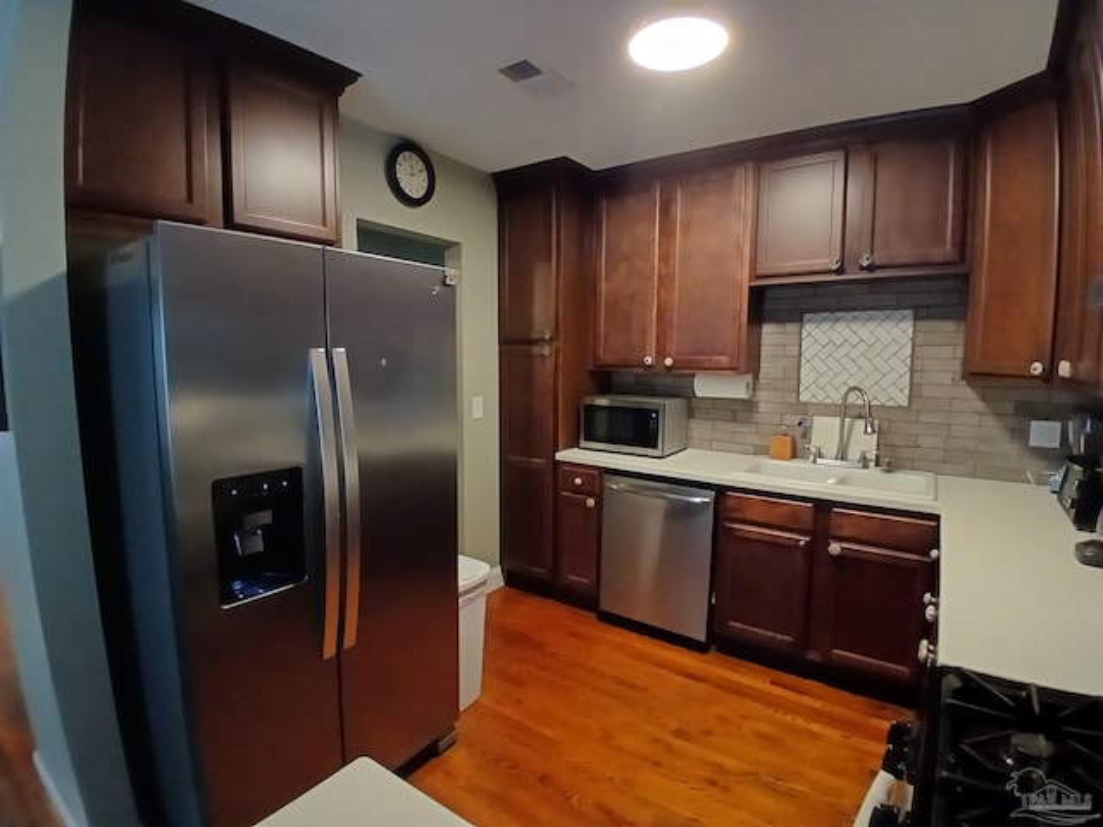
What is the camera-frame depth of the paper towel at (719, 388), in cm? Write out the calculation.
Edge pixels: (693, 385), (753, 387)
Physical size across the line of sight ≈ 33.3 cm
Size in the image = √((753 − 693)² + (387 − 385)²) = 60 px
Focal length ≈ 580 px
Depth = focal length × physical size ÷ size in the image = 580 × 33.3 ÷ 60 = 321.9 cm
